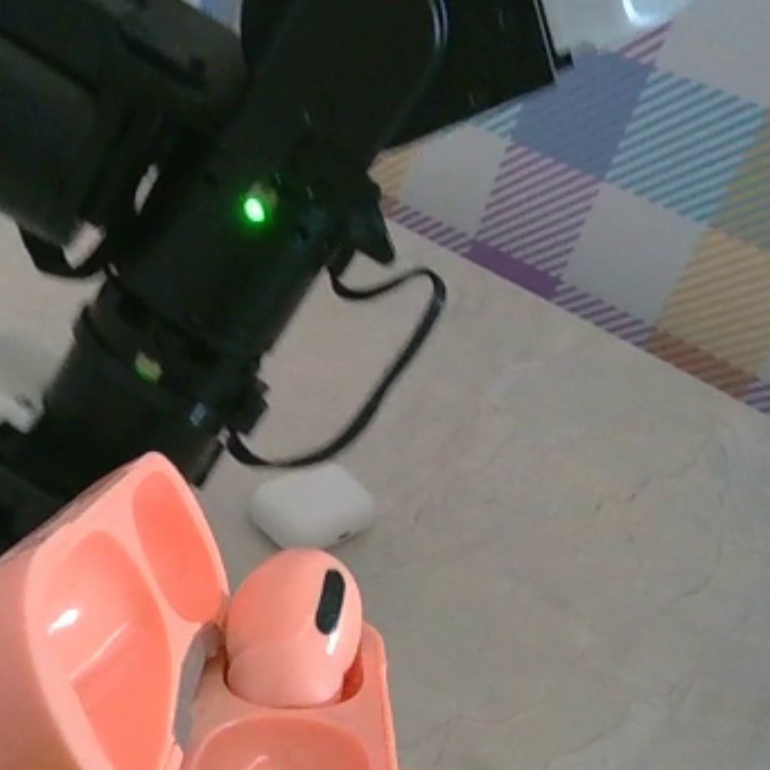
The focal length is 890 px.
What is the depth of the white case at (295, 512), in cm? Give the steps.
Physical size ≈ 6.2 cm
Opposite edges: (251, 521), (370, 497)
Size in pixels = √((370 − 251)² + (521 − 497)²) = 121 px
Depth = focal length × physical size ÷ size in pixels = 890 × 6.2 ÷ 121 = 45.6 cm
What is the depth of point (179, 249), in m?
0.241
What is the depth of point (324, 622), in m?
0.091
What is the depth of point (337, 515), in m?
0.430
